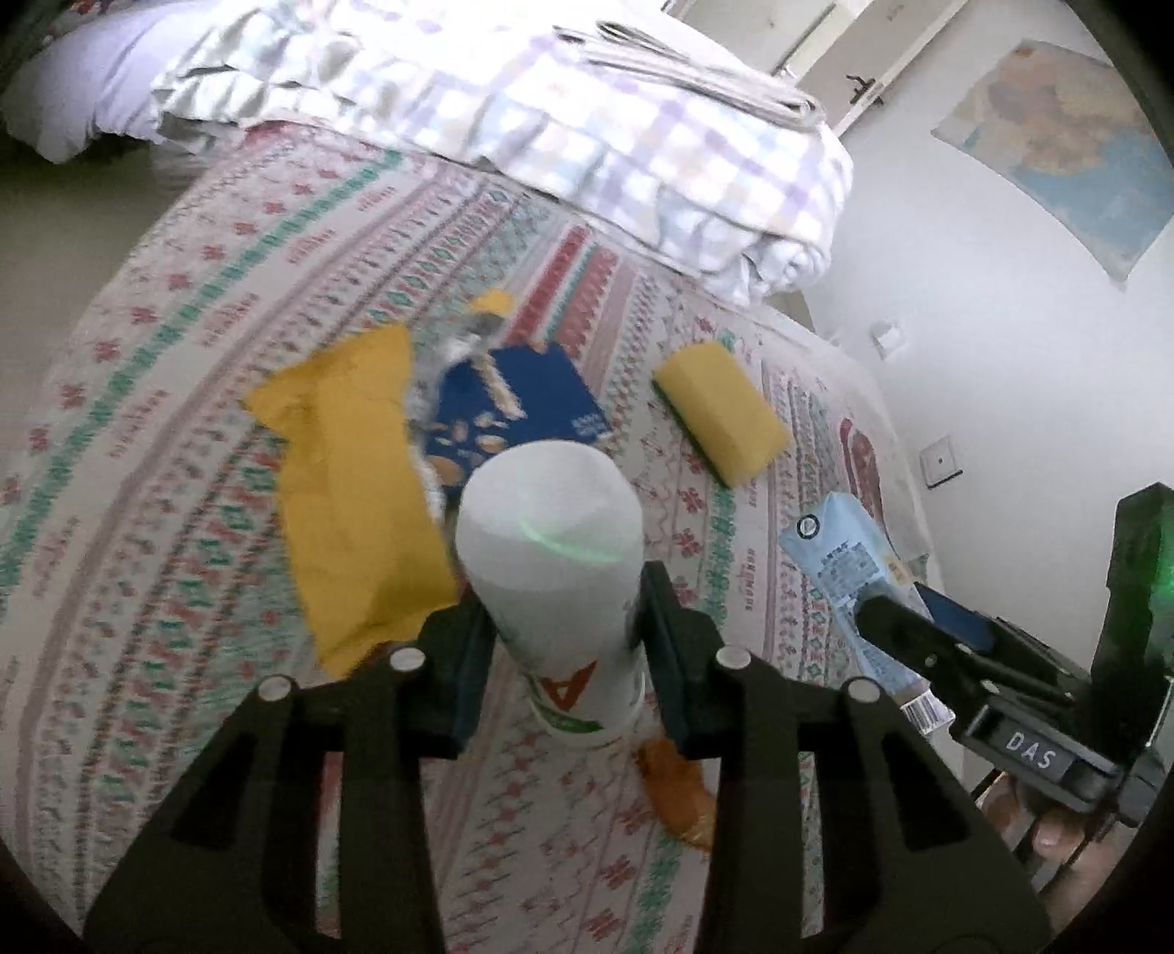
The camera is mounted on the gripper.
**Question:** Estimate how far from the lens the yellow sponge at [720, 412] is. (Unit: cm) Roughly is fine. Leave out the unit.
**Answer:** 25

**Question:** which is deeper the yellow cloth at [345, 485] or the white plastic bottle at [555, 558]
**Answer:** yellow cloth

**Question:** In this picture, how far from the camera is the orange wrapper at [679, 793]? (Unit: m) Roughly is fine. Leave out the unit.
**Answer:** 0.15

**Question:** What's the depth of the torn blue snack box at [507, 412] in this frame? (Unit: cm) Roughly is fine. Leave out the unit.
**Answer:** 19

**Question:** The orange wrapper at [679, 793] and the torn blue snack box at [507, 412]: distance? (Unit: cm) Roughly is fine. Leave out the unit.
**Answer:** 18

